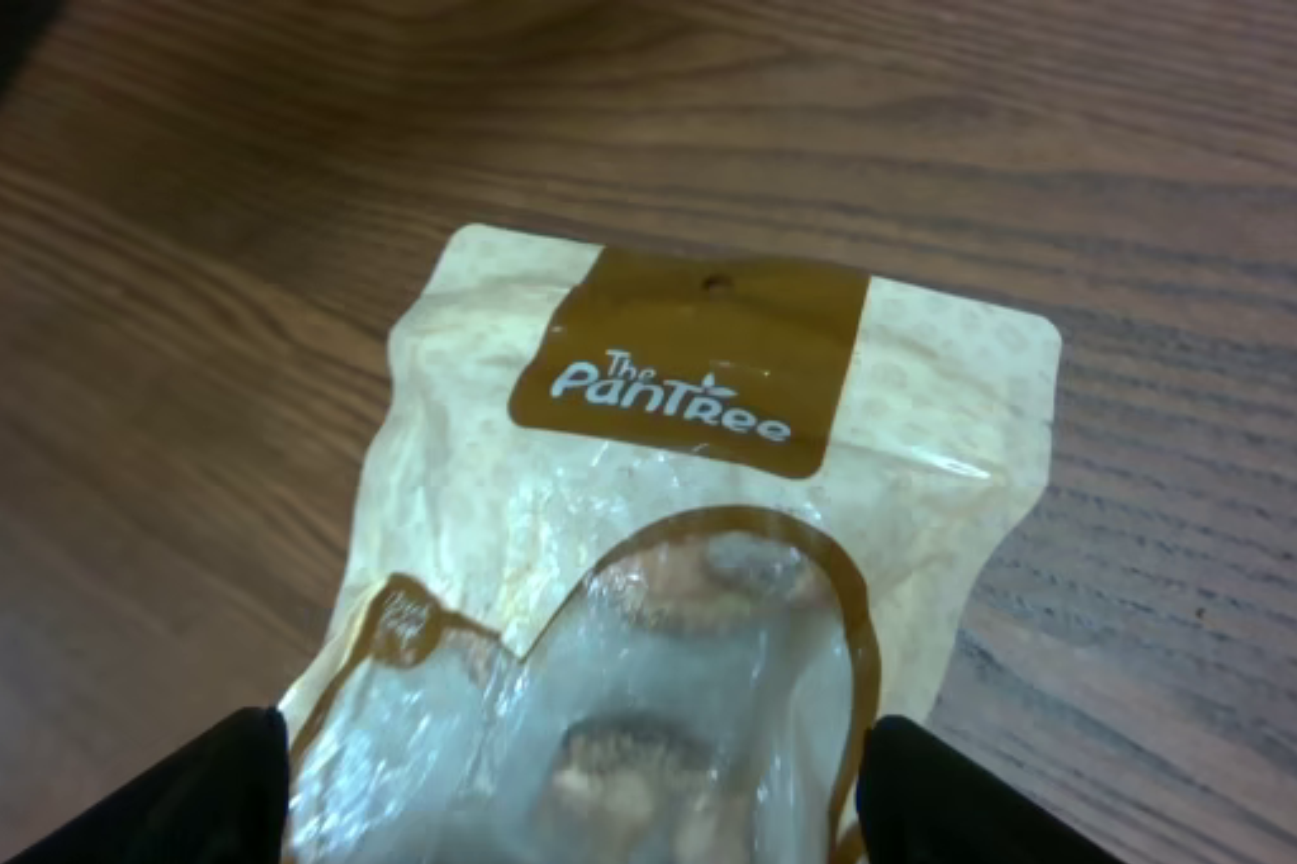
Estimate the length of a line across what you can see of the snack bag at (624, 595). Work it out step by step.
Actual span ≈ 13.7 cm
Opposite edges: (351, 565), (953, 632)
Span in pixels = √((953 - 351)² + (632 - 565)²) = 606 px
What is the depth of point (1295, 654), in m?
0.158
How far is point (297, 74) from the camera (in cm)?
26.9
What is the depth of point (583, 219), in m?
0.226
